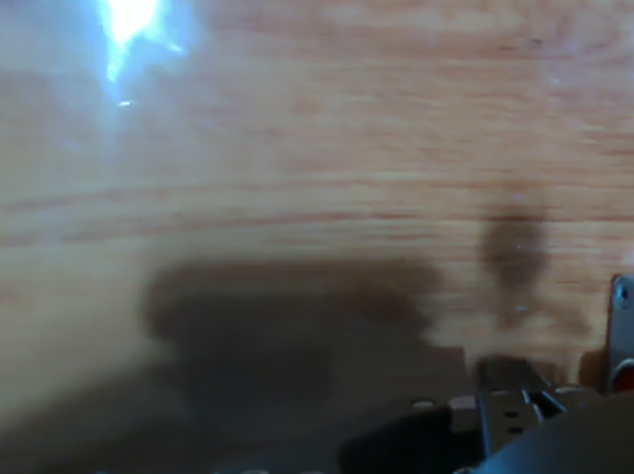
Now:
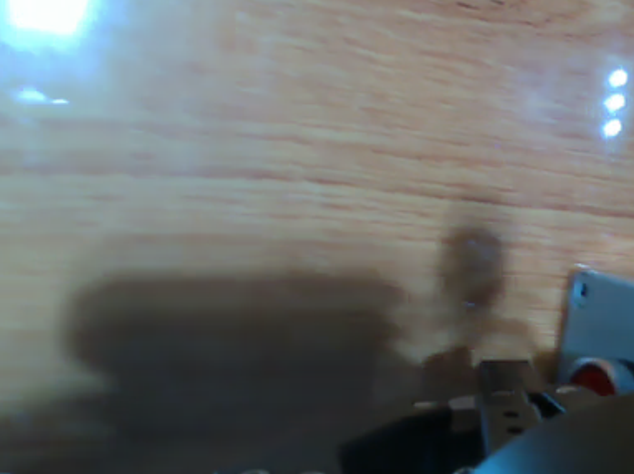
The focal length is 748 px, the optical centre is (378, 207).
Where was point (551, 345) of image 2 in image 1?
[602, 345]
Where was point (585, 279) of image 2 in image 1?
[625, 283]
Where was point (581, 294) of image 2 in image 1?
[623, 297]
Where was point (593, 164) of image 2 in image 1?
[633, 177]
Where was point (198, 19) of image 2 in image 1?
[274, 90]
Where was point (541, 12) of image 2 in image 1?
[577, 45]
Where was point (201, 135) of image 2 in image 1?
[284, 187]
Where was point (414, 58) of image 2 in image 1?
[462, 101]
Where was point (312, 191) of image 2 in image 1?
[381, 225]
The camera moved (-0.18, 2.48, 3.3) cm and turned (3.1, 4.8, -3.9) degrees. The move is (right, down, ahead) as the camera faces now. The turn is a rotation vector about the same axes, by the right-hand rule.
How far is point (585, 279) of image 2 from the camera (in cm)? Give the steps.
Match in image 1: (625, 283)
Lens distortion: small
With the camera's turn undone = (625, 283) rotated by (-3.1, -4.8, 3.9) degrees = (552, 336)
Shift in y = 336 - 279 = 57 px
Pixels from centre = 336 - 207 = 129 px
Depth = (focal length * move down - pixels from centre * move ahead) / shift = (748 * 2.48 - 129 * 3.3) / 57 = (1855.04 - 425.7) / 57 = 1429.34 / 57 = 25.1 cm
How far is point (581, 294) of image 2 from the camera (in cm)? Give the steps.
Match in image 1: (623, 297)
Lens distortion: small
With the camera's turn undone = (623, 297) rotated by (-3.1, -4.8, 3.9) degrees = (549, 350)
Shift in y = 350 - 294 = 56 px
Pixels from centre = 350 - 207 = 143 px
Depth = (focal length * move down - pixels from centre * move ahead) / shift = (748 * 2.48 - 143 * 3.3) / 56 = (1855.04 - 471.9) / 56 = 1383.14 / 56 = 24.7 cm
